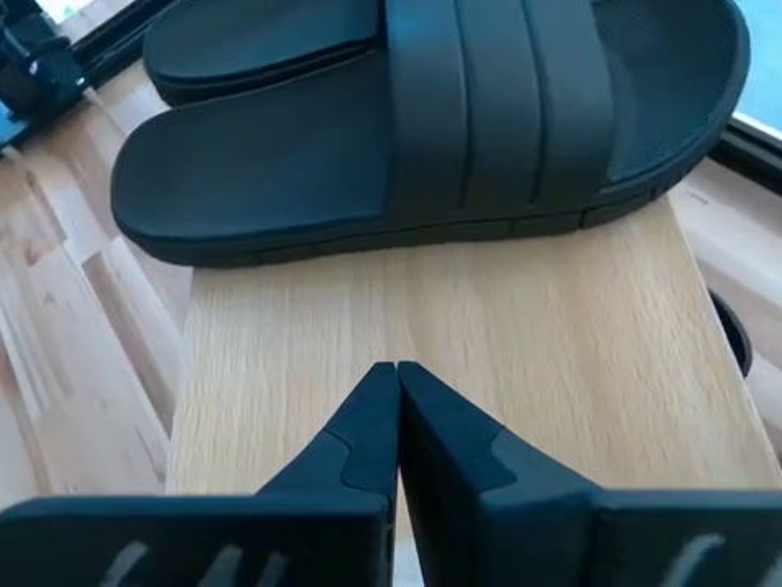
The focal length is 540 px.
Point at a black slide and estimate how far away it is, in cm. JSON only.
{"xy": [534, 107], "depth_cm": 17.3}
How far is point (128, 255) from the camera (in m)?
0.464
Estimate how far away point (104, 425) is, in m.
0.388
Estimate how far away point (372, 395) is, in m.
0.086
